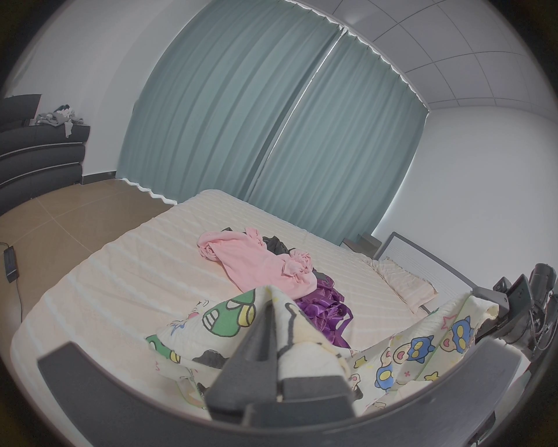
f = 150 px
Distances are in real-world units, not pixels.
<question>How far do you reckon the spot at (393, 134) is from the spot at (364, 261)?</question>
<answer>1.61 metres</answer>
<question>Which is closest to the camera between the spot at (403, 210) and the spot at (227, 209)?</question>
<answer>the spot at (227, 209)</answer>
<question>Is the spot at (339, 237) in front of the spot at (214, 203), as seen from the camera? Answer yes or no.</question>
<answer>no</answer>
